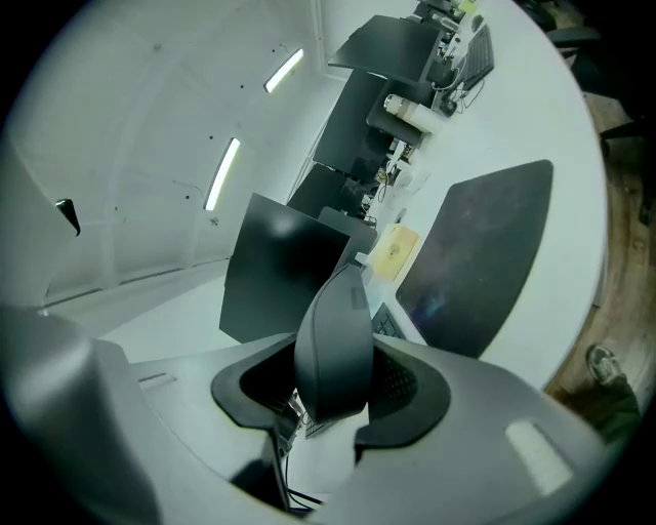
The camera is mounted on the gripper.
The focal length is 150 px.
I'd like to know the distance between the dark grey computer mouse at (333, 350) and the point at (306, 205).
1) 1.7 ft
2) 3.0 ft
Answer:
2) 3.0 ft
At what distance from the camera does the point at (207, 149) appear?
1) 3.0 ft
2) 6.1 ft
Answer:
2) 6.1 ft
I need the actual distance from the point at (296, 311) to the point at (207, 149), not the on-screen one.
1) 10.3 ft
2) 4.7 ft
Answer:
1) 10.3 ft
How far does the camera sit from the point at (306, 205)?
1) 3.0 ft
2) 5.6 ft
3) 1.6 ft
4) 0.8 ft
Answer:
1) 3.0 ft
